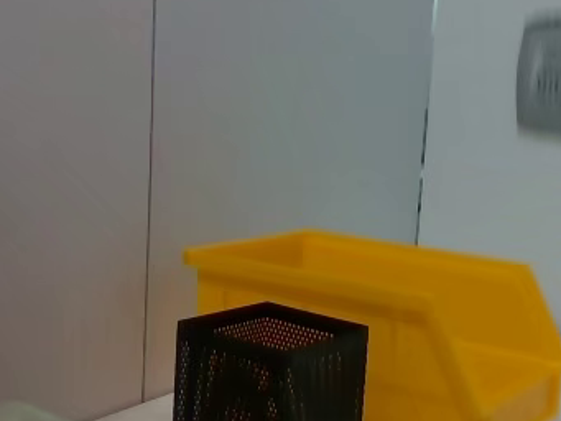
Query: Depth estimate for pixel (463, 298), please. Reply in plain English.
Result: In camera coordinates, pixel (463, 298) has a depth of 26.5 inches.
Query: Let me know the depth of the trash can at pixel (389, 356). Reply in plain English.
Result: The trash can at pixel (389, 356) sits 22.5 inches from the camera.
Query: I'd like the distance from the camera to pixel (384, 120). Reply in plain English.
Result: Pixel (384, 120) lies at roughly 37.5 inches from the camera.
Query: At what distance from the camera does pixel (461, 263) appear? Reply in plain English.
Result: Pixel (461, 263) appears at a camera distance of 26.5 inches.
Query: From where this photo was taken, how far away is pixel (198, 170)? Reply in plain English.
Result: Along the camera's viewing axis, pixel (198, 170) is 28.7 inches out.
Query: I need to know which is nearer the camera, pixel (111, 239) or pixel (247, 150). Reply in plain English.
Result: Measured from the camera, the closer of pixel (111, 239) and pixel (247, 150) is pixel (111, 239).
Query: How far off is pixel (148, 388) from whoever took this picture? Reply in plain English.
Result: The depth at pixel (148, 388) is 28.3 inches.
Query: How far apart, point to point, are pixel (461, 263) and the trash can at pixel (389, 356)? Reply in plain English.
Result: In the real scene, pixel (461, 263) and the trash can at pixel (389, 356) are separated by 5.0 inches, point to point.
